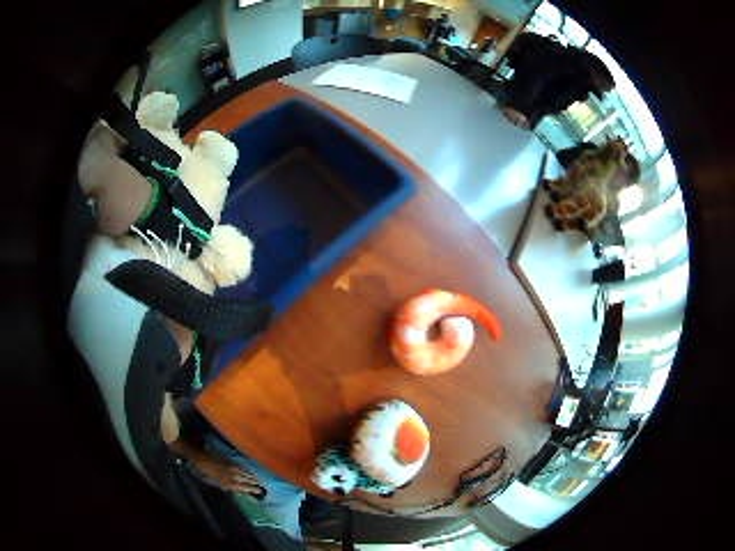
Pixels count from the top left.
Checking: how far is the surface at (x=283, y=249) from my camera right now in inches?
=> I'd estimate 8.8 inches.
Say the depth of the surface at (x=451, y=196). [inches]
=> 11.2 inches or so.
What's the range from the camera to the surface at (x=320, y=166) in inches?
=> Estimated at 9.6 inches.
